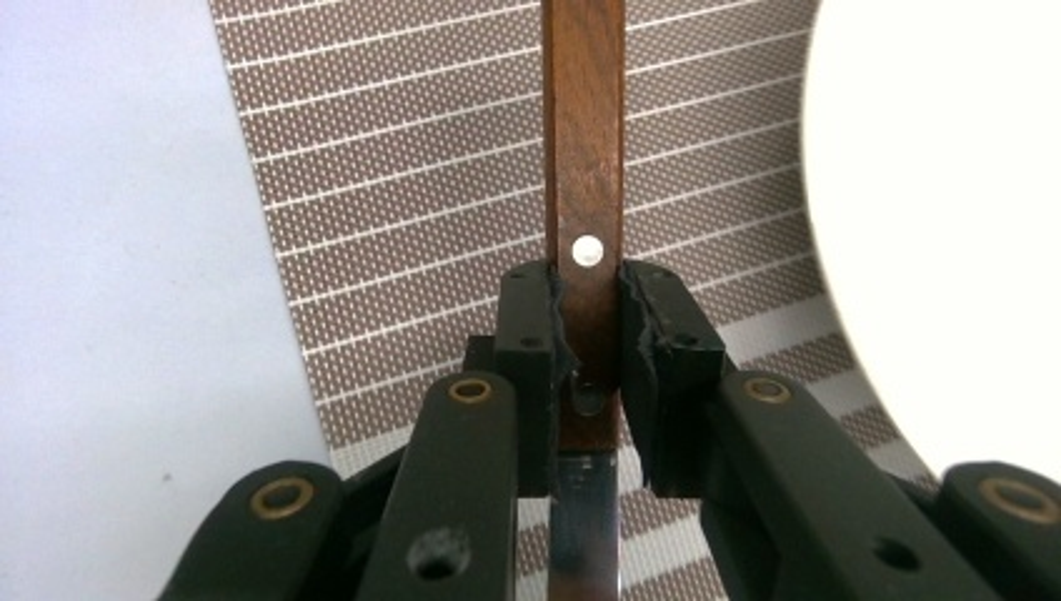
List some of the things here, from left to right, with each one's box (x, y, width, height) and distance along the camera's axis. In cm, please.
brown striped placemat: [213, 0, 713, 598], 14.3 cm
white round plate: [803, 0, 258, 481], 14.9 cm

